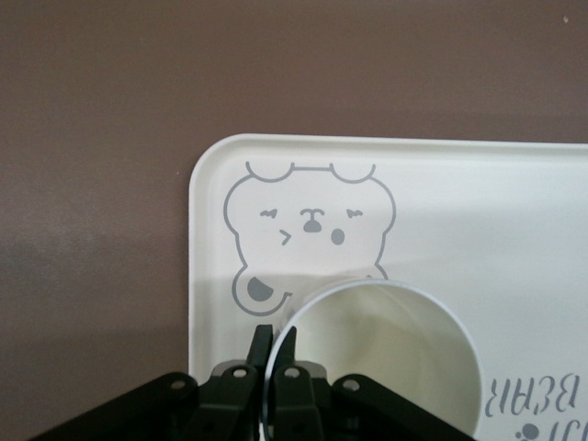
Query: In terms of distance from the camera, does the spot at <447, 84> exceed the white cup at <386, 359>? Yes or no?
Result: Yes
